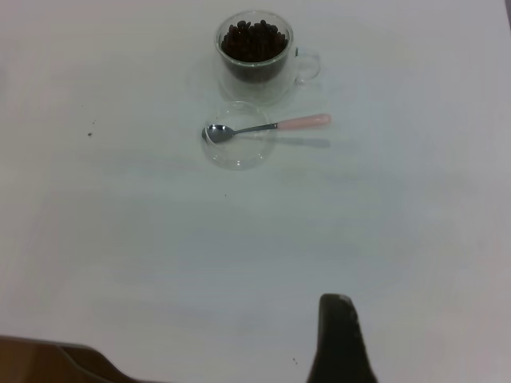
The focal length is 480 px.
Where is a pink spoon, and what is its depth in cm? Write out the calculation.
Pixel: (219, 133)
Opposite edges: (202, 135), (330, 122)
Size in the image = √((330 - 202)² + (135 - 122)²) = 129 px
True size ≈ 15.0 cm
Depth = focal length × true size / size in the image = 480 × 15.0 / 129 = 55.8 cm
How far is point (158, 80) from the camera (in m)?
0.61
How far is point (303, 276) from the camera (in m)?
0.48
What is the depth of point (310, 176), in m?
0.54
